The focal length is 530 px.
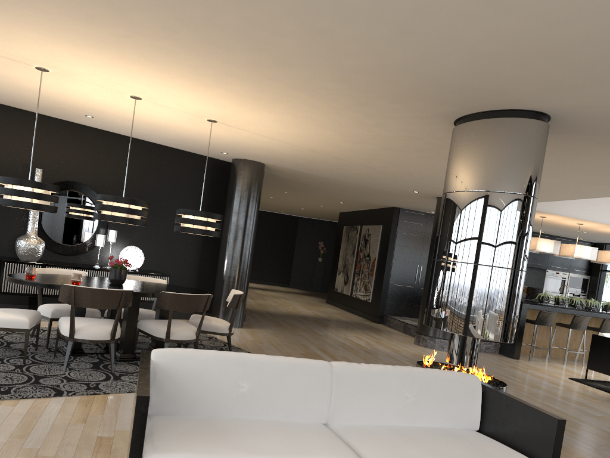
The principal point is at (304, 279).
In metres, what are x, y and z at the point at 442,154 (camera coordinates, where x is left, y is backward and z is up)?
(-1.60, -6.08, 1.45)

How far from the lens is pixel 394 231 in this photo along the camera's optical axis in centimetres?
1217

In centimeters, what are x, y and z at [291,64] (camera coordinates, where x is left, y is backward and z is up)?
(10, -387, 158)

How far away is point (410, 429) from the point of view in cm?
291

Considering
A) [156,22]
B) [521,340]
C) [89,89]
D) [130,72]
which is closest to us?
[156,22]

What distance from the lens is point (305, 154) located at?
729 cm

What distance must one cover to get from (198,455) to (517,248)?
10.2ft

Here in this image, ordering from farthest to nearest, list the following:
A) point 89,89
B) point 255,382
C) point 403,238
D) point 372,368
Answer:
point 403,238
point 89,89
point 372,368
point 255,382

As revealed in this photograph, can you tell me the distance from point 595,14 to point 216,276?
6892 millimetres

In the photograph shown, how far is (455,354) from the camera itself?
4.53 metres

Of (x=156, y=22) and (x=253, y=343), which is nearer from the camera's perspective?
(x=156, y=22)

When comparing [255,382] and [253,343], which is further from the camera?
[253,343]

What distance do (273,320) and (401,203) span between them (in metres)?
3.81

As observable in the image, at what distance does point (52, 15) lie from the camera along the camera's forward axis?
3584 mm

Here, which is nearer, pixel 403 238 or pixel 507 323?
pixel 507 323

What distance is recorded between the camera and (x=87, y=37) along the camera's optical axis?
3.92 m

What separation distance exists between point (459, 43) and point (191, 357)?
238 cm

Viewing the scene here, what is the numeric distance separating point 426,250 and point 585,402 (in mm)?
6150

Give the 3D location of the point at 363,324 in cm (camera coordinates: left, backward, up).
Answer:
(-131, -1178, -100)

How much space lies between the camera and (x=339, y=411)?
2.86 meters

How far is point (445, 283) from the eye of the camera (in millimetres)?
4491

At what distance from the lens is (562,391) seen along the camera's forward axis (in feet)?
23.7

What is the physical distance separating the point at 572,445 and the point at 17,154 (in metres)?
7.35
